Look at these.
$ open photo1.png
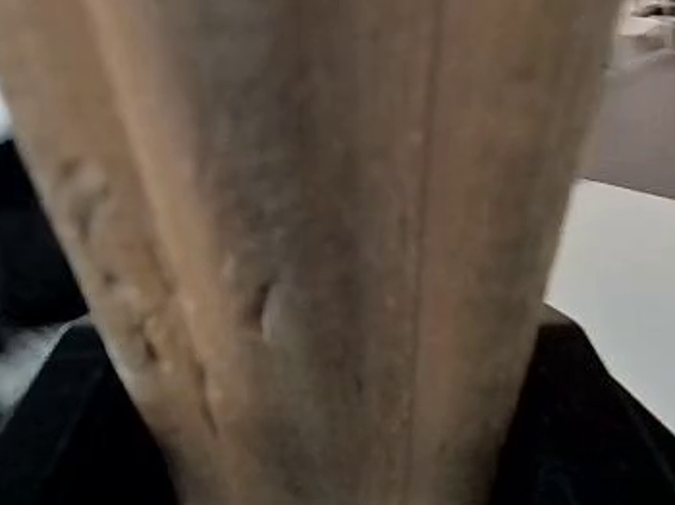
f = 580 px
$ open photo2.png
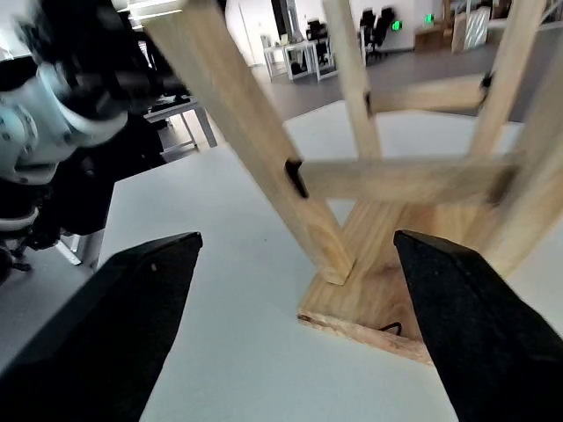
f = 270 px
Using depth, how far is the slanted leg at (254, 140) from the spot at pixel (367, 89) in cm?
18.8 centimeters.
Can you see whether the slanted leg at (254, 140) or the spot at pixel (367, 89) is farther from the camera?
The spot at pixel (367, 89).
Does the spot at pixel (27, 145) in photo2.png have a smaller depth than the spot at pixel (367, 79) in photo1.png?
No.
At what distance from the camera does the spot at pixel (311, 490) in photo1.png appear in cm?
6.5 centimeters.
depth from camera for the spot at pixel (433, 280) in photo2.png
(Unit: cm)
7.6 centimeters.
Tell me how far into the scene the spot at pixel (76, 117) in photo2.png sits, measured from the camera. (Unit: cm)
21.1 centimeters.
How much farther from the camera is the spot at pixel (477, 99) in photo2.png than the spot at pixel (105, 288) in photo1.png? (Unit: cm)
18.3 centimeters.
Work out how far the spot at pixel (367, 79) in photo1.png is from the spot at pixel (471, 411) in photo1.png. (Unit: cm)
3.6 centimeters.
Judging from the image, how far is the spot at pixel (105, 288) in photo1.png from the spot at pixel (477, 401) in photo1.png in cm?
3.9 centimeters.
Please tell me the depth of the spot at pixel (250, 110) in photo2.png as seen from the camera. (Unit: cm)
13.8 centimeters.
